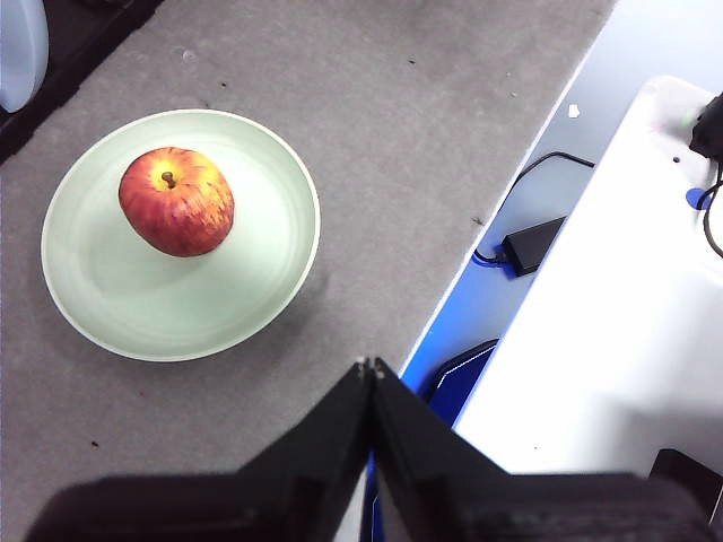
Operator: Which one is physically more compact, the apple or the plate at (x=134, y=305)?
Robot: the apple
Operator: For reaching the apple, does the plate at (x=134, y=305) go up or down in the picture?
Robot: up
